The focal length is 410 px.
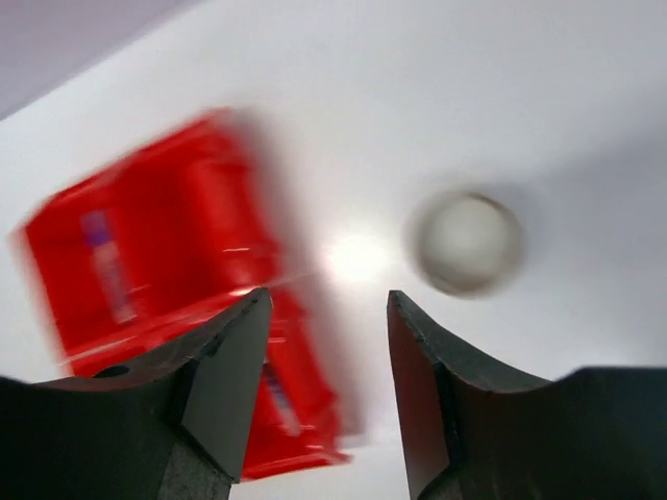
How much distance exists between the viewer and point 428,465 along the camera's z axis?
7.6 cm

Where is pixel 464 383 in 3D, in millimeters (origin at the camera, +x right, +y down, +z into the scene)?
(20, 22, 66)

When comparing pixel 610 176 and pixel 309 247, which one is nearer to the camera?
pixel 610 176

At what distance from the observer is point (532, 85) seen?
13.59 inches

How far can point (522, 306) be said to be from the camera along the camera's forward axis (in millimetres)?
359

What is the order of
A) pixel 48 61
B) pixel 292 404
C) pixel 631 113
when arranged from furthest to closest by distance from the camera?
pixel 48 61 → pixel 292 404 → pixel 631 113

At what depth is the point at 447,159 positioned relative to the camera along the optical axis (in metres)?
0.369

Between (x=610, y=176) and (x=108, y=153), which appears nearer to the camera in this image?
(x=610, y=176)

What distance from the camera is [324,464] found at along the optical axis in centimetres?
38.4

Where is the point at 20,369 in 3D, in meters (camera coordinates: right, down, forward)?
(-0.433, 0.164, 0.543)

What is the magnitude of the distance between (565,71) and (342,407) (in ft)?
1.211

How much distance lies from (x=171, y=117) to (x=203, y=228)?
0.132 meters

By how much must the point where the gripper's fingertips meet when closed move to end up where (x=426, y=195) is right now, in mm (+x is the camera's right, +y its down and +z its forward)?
(83, -67, 227)

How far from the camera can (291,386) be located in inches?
14.67

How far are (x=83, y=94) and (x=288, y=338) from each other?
391 millimetres

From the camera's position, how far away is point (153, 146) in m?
0.403

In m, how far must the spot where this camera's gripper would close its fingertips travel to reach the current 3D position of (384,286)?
0.249

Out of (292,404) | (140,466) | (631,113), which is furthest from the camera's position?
(292,404)

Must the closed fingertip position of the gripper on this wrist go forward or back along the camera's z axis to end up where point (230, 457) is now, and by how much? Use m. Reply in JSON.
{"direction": "back", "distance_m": 0.048}

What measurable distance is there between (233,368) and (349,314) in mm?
306

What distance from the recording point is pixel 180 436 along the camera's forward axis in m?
0.071

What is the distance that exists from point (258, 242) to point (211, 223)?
71 mm

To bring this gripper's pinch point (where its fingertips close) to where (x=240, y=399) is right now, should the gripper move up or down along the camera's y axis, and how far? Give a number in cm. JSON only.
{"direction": "down", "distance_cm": 2.2}

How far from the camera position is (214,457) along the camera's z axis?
0.089 metres

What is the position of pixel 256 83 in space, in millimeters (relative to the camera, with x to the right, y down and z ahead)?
(-88, -168, 418)

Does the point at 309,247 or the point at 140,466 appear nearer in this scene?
the point at 140,466

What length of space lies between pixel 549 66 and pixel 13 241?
0.654 metres
